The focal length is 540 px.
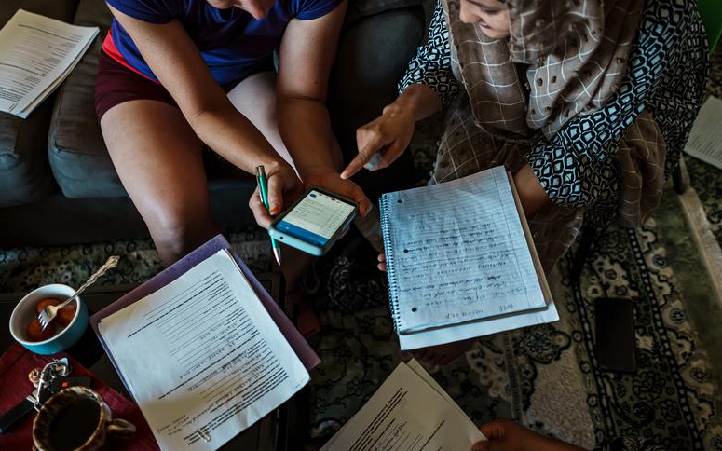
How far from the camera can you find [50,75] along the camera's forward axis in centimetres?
143

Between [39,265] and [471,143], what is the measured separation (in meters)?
1.34

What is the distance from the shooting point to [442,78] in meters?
1.15

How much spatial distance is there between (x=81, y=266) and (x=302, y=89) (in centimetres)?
93

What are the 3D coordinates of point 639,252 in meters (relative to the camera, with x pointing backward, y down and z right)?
(-1.51, 0.08, 0.79)

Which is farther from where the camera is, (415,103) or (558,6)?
(415,103)

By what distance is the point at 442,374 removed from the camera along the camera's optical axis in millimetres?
1363

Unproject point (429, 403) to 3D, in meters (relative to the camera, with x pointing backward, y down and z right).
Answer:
(-1.13, 0.37, 0.14)

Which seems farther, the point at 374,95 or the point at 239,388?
the point at 374,95

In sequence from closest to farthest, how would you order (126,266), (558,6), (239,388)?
(558,6) → (239,388) → (126,266)

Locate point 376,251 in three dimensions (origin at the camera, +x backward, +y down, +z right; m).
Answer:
(-1.42, 0.07, 0.04)

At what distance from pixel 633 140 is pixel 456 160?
1.14 ft

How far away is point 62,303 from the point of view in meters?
0.94

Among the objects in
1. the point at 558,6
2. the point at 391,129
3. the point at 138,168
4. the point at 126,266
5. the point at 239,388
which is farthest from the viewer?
the point at 126,266

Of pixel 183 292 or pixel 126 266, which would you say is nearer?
pixel 183 292

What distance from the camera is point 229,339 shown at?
2.96ft

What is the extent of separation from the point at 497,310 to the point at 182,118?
874mm

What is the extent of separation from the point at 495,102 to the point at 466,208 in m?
0.24

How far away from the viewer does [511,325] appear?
2.88ft

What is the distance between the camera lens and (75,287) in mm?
1593

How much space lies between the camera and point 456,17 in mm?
1001

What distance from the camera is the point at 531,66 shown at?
39.8 inches

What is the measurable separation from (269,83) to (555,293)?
3.09 feet
